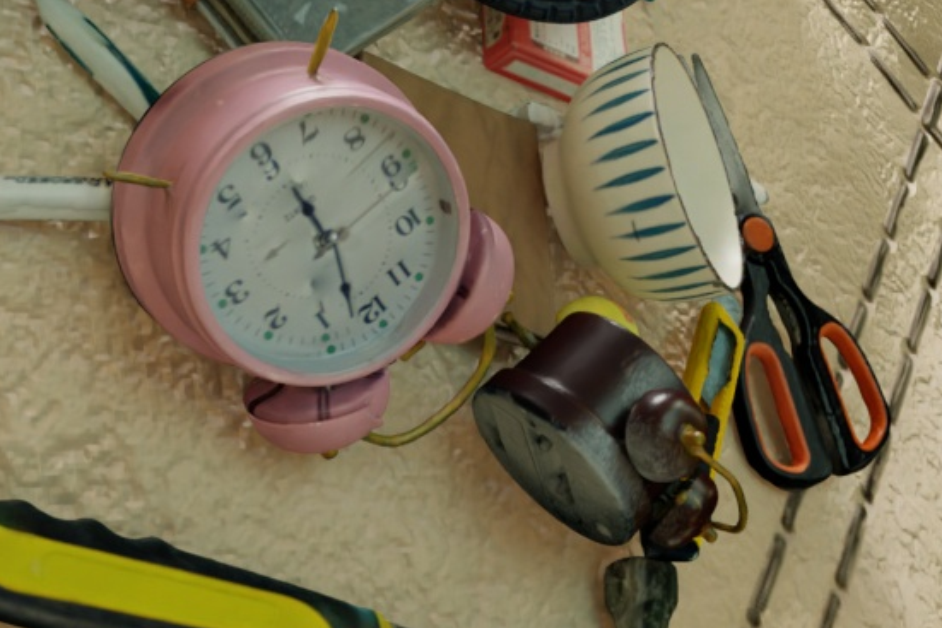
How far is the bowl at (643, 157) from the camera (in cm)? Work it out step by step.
Opposite edges: (658, 43), (658, 302)
True size across the view ≈ 11.6 cm
Size in the image = 302 - 43 = 259 px
Focal length ≈ 1570 px
Distance = focal length × true size / size in the image = 1570 × 11.6 / 259 = 70.3 cm
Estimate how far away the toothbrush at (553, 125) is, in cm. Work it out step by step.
Opposite edges: (513, 110), (764, 202)
True size across the view ≈ 13.2 cm
Size in the image = √((764 - 513)² + (202 - 110)²) = 267 px
Distance = focal length × true size / size in the image = 1570 × 13.2 / 267 = 77.6 cm
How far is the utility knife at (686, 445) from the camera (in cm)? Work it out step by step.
Opposite edges: (706, 302), (712, 540)
True size across the view ≈ 10.5 cm
Size in the image = √((712 - 706)² + (540 - 302)²) = 238 px
Distance = focal length × true size / size in the image = 1570 × 10.5 / 238 = 69.3 cm
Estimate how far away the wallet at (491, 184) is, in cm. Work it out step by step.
Opposite edges: (387, 60), (544, 333)
True size across the view ≈ 13.1 cm
Size in the image = √((544 - 387)² + (333 - 60)²) = 315 px
Distance = focal length × true size / size in the image = 1570 × 13.1 / 315 = 65.3 cm
